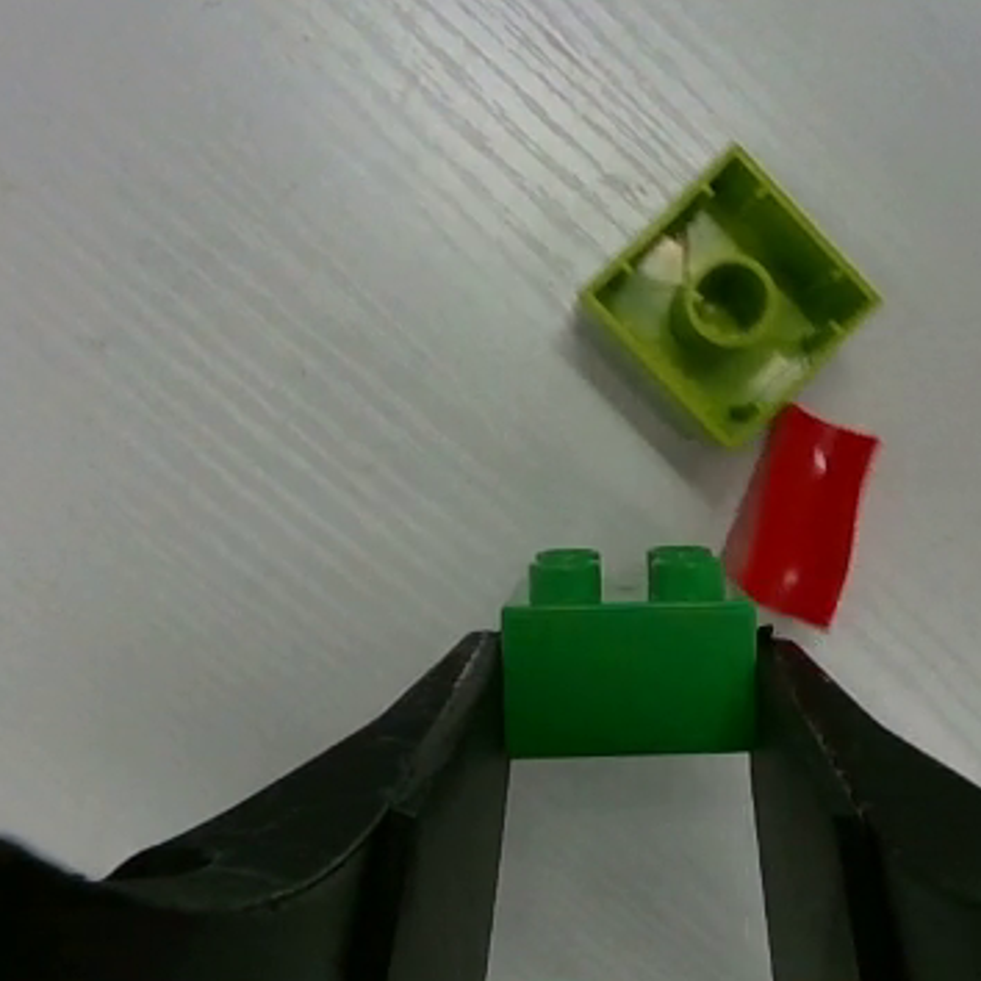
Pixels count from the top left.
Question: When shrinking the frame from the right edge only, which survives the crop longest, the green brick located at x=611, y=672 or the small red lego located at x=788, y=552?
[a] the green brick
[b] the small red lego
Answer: [a] the green brick

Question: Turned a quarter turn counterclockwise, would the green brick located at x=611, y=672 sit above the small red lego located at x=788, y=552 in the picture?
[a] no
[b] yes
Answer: [a] no

